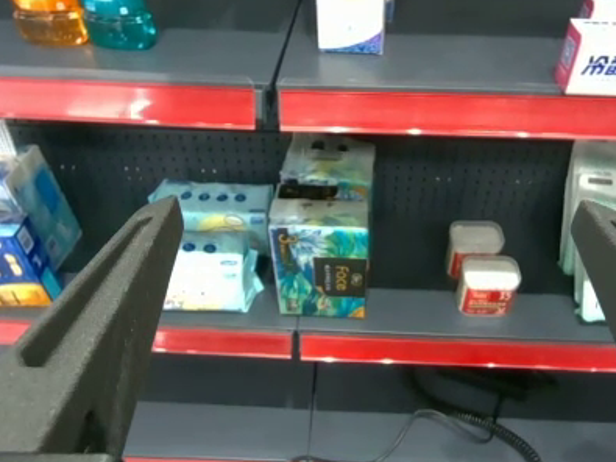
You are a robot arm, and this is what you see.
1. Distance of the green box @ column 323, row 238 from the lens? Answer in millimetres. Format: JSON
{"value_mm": 668}
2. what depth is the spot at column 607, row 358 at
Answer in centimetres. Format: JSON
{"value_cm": 73.5}
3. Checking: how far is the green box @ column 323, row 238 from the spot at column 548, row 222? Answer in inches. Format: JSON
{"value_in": 19.8}
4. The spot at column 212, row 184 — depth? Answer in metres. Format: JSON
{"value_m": 0.873}
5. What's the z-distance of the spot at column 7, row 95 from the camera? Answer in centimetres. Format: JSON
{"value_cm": 52.8}
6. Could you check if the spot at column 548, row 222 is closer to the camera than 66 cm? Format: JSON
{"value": false}
